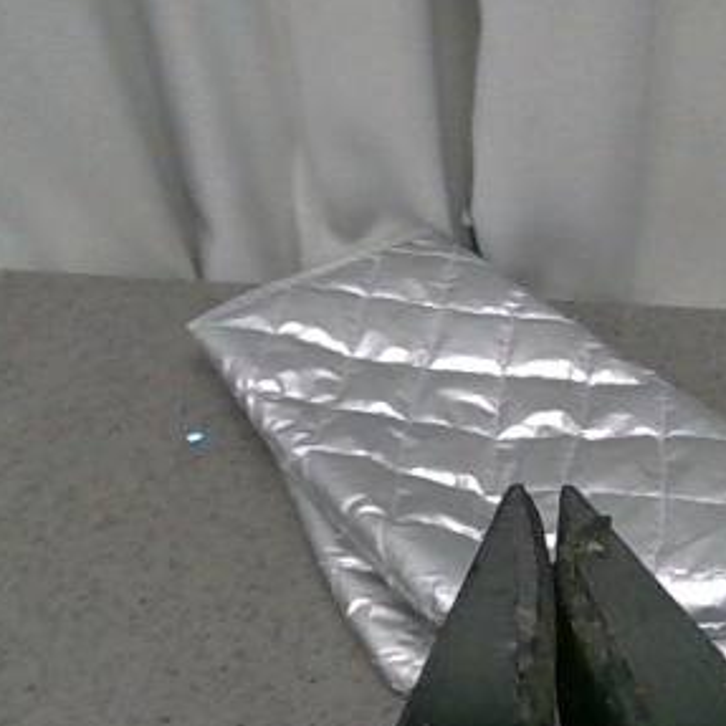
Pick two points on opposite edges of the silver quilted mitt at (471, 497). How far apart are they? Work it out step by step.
Real span ≈ 16.1 cm
Opposite edges: (327, 576), (672, 389)
Apparent span = sqrt((672 - 327)^2 + (576 - 389)^2) = 392 px
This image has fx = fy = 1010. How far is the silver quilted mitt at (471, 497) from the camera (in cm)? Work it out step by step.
Distance = focal length * real span / apparent span = 1010 * 16.1 / 392 = 41.5 cm
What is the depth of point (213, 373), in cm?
49.5
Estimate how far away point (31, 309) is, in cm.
53.5
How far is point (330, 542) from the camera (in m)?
0.39
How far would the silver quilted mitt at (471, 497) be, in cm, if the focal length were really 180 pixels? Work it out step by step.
Distance = focal length * real span / apparent span = 180 * 16.1 / 392 = 7.4 cm
